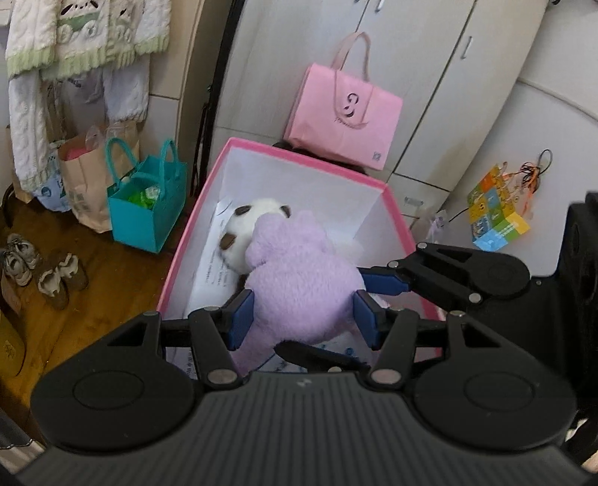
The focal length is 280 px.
<question>Camera-to-point at (157, 359) range?</question>
<answer>61 mm</answer>
<question>What is the distance between the camera and the point at (489, 230)?</question>
<answer>754 mm</answer>
<question>Estimate how far from the lens the point at (479, 219) is.</question>
<answer>820 mm</answer>
<question>Find the distance between the point at (196, 254) and the camera.</question>
<answer>241 mm</answer>
<question>how far away is the point at (343, 63) from the camera in this shot</question>
<answer>747 mm</answer>
